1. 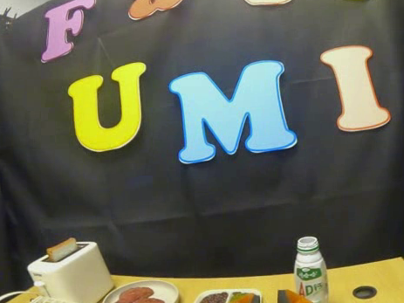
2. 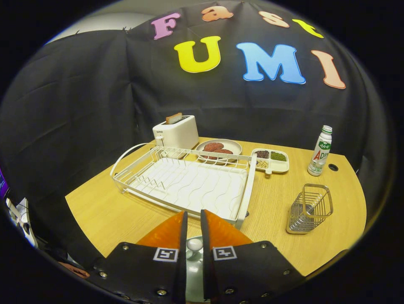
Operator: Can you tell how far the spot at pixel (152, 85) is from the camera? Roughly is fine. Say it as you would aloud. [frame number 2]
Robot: Eighty centimetres.
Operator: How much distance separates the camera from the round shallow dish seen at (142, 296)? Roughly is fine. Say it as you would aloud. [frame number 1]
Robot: Sixty-three centimetres.
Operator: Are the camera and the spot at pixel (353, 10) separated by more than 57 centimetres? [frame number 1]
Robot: Yes.
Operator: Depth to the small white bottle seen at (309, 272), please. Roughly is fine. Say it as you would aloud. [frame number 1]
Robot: Forty-two centimetres.
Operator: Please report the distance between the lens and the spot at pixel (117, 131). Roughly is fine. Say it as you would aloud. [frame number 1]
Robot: Ninety centimetres.
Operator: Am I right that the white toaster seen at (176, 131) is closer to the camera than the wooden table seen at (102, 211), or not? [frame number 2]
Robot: No.
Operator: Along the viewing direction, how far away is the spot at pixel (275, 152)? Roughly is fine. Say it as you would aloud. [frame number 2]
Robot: Fifty-three centimetres.
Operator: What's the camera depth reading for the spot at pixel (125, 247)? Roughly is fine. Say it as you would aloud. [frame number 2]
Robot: Six centimetres.
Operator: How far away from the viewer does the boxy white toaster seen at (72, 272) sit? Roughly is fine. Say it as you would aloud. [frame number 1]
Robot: Fifty-eight centimetres.
